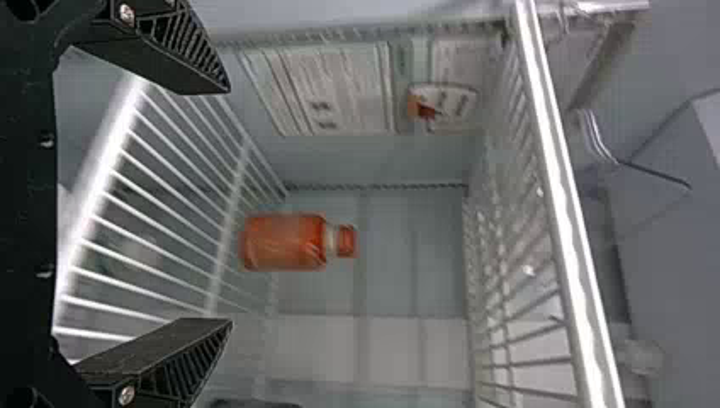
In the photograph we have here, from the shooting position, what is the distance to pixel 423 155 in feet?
1.58

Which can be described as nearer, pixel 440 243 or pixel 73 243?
pixel 73 243

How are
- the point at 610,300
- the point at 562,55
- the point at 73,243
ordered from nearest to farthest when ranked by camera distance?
the point at 73,243 → the point at 562,55 → the point at 610,300

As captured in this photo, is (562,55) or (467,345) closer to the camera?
(562,55)

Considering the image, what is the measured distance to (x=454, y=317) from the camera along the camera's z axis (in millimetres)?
507

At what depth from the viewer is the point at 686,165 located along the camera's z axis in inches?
14.48

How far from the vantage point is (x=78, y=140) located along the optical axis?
491mm

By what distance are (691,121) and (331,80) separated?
0.36 m

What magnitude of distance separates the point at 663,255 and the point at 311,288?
17.24 inches

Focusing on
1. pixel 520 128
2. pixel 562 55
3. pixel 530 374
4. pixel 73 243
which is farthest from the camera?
pixel 530 374

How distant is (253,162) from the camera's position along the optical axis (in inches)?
18.80

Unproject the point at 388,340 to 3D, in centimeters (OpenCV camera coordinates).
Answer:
(2.9, 18.3, 48.6)

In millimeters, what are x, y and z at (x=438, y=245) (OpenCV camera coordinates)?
(109, 65, 550)

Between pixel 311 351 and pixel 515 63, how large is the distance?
418mm

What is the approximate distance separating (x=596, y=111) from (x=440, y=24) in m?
0.21

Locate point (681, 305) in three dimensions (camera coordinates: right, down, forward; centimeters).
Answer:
(32.3, 10.5, 37.3)

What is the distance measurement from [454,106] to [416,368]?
323 mm

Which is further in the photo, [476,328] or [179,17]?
[476,328]

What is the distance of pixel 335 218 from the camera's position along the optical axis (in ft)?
1.92

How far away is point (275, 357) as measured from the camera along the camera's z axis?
49.6 centimetres

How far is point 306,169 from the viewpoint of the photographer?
52.9cm

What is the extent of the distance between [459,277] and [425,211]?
0.11 metres

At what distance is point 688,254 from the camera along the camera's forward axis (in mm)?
366
